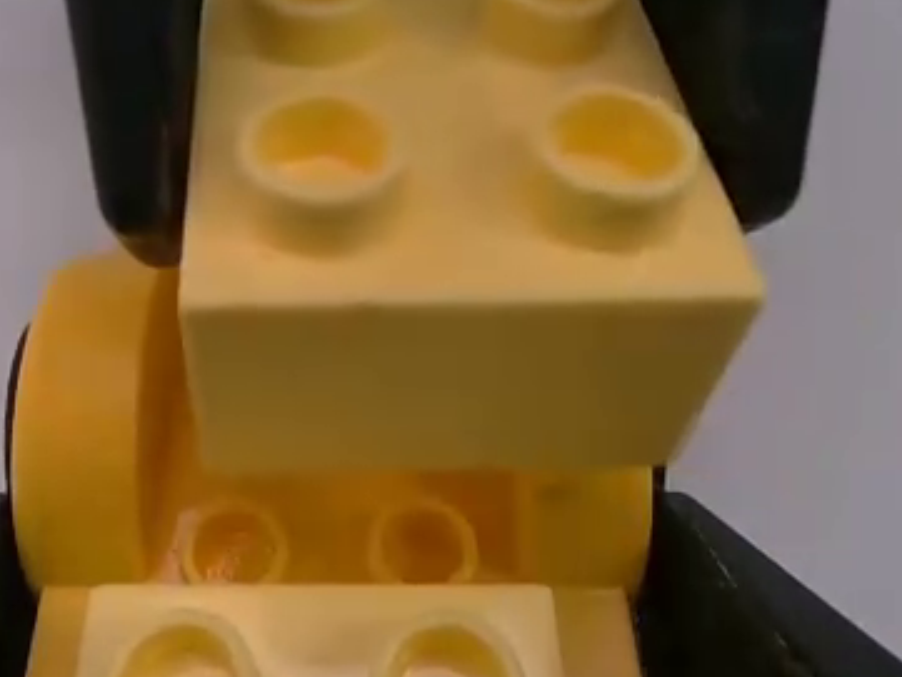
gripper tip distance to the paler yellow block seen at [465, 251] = 2.0in
